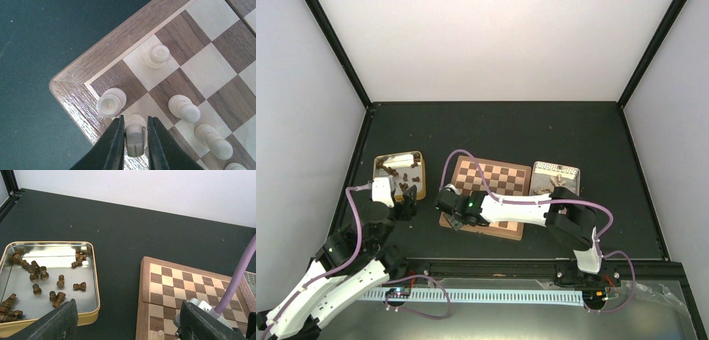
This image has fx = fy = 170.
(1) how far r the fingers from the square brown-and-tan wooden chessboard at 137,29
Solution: Roughly 67 mm.
